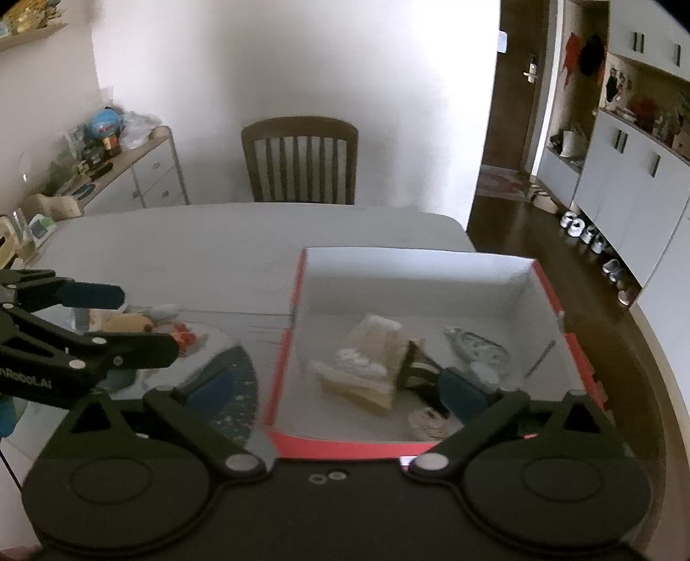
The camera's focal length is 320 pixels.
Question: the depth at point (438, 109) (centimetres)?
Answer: The camera is 102.1 centimetres from point (438, 109).

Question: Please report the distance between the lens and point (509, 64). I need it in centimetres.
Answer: 190.7 centimetres or so.

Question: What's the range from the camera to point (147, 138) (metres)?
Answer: Around 1.043 metres.

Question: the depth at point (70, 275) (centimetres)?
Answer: 50.4 centimetres.

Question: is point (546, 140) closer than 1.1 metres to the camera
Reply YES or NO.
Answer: NO

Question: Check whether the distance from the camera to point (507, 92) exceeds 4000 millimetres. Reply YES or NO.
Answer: NO

